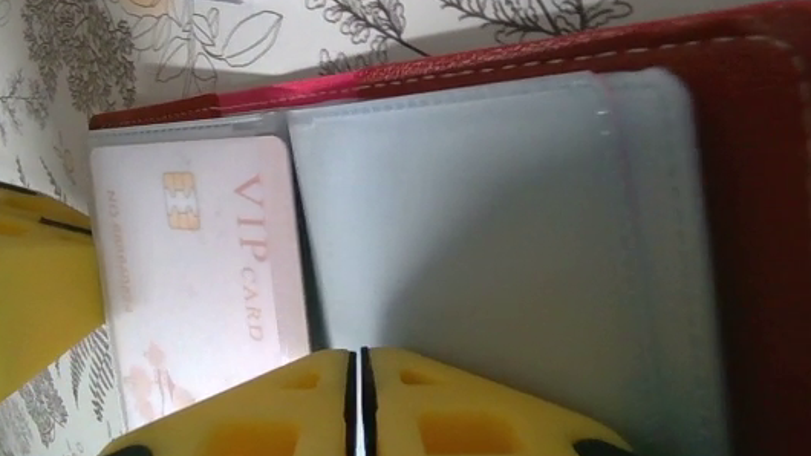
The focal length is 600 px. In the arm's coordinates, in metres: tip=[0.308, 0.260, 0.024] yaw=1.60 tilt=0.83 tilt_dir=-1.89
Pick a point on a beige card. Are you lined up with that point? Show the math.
Beige card: at (196, 216)
Going straight down, the gripper lands at: (405, 349)
Offset right in the image ≈ -0.040 m
Offset up in the image ≈ 0.018 m
Image right, in the arm's axes = (cos(yaw), sin(yaw)) = (cos(1.60), sin(1.60)) = (-0.029, 1.000)
Image up, in the arm's axes = (-sin(yaw), cos(yaw)) = (-1.000, -0.029)
Move = offset right × image right + offset up × image up = -0.040 × (-0.029, 1.000) + 0.018 × (-1.000, -0.029) = (-0.017, -0.041) m
Target = tip + move = (0.308, 0.260) + (-0.017, -0.041) = (0.291, 0.219) m
Distance to move = √((-0.017)² + (-0.041)²) = 0.044 m
Lined up (within 0.02 m)? 0.044 ≥ 0.02, so no
